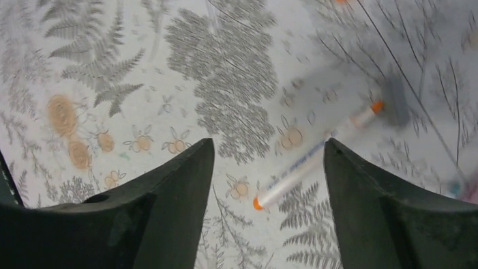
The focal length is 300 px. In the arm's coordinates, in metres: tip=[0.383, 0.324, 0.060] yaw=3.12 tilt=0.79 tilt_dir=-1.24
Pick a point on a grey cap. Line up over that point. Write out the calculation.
Grey cap: pixel (394, 106)
Going straight down, the gripper lands at: (295, 124)
Error right in the image ≈ 0.062 m
Error up in the image ≈ 0.016 m
Image right, in the arm's axes = (cos(yaw), sin(yaw)) = (cos(3.12), sin(3.12)) = (-1.000, 0.022)
Image up, in the arm's axes = (-sin(yaw), cos(yaw)) = (-0.022, -1.000)
Move = error right × image right + error up × image up = 0.062 × (-1.000, 0.022) + 0.016 × (-0.022, -1.000) = (-0.062, -0.015) m
New position = tip + move = (0.383, 0.324) + (-0.062, -0.015) = (0.321, 0.309) m
Distance to move = √((-0.062)² + (-0.015)²) = 0.064 m
Lined up already (within 0.02 m)? 0.064 ≥ 0.02, so no
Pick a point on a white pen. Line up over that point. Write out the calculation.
White pen: pixel (305, 162)
Going straight down, the gripper lands at: (295, 124)
Error right in the image ≈ 0.008 m
Error up in the image ≈ -0.026 m
Image right, in the arm's axes = (cos(yaw), sin(yaw)) = (cos(3.12), sin(3.12)) = (-1.000, 0.022)
Image up, in the arm's axes = (-sin(yaw), cos(yaw)) = (-0.022, -1.000)
Move = error right × image right + error up × image up = 0.008 × (-1.000, 0.022) + (-0.026) × (-0.022, -1.000) = (-0.007, 0.026) m
New position = tip + move = (0.383, 0.324) + (-0.007, 0.026) = (0.376, 0.350) m
Distance to move = √((-0.007)² + 0.026²) = 0.027 m
Lined up already (within 0.02 m)? 0.027 ≥ 0.02, so no
